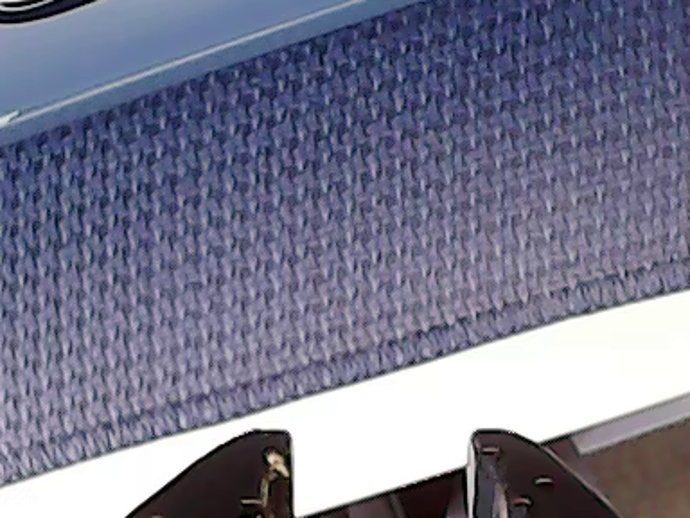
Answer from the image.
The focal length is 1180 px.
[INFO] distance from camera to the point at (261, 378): 26.7 cm
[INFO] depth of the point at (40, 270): 26.8 cm
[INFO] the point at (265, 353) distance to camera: 26.6 cm
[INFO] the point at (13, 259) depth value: 26.8 cm
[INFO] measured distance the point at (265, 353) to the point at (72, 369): 4.5 cm
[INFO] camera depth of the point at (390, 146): 25.9 cm
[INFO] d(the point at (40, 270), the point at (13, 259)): 0.7 cm
